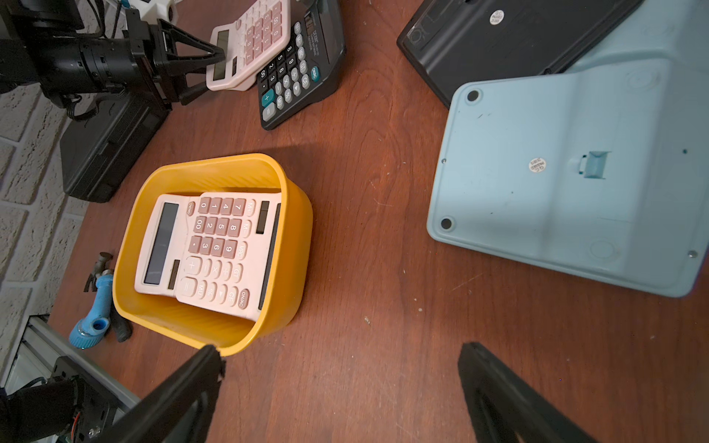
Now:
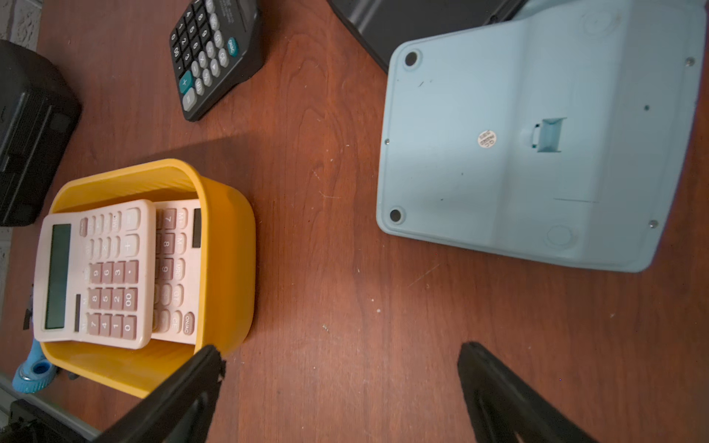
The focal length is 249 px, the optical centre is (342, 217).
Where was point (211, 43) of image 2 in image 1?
[295, 69]
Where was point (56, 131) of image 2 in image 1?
[146, 127]
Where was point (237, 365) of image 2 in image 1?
[278, 346]
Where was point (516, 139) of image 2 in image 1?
[565, 166]
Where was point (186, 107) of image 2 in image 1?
[265, 118]
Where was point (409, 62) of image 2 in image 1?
[471, 98]
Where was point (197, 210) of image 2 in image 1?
[266, 202]
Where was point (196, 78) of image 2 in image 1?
[278, 95]
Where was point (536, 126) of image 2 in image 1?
[583, 157]
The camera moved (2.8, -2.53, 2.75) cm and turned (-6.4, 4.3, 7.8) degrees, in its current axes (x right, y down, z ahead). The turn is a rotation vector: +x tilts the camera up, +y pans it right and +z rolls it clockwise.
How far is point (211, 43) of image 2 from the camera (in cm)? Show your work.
Same point in image 1: (295, 69)
Lens distortion: small, but non-square pixels can throw off triangulation
Estimated depth ≈ 24.5 cm
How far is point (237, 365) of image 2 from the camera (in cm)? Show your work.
Same point in image 1: (278, 346)
Lens distortion: small, but non-square pixels can throw off triangulation
Estimated depth ≈ 22.5 cm
